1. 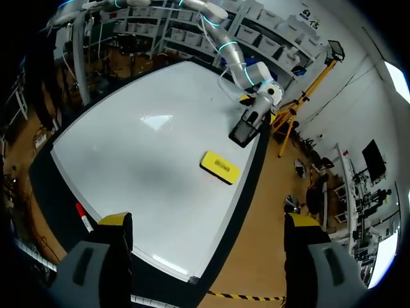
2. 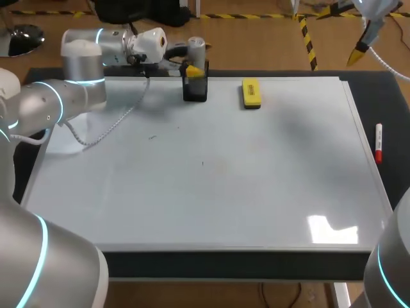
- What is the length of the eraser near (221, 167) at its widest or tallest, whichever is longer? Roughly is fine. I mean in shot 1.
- Roughly 12 cm.
